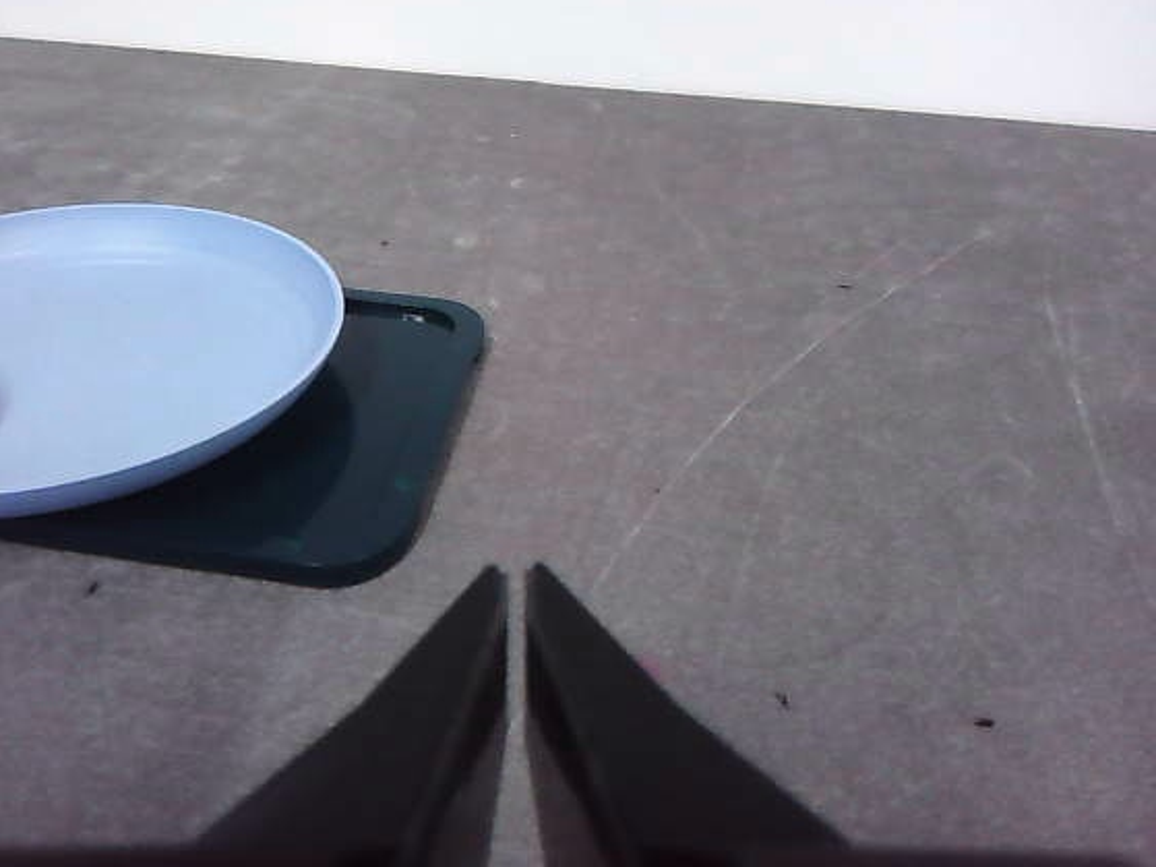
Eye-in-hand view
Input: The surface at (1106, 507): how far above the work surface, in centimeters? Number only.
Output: 0.0
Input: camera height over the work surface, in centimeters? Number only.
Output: 20.8
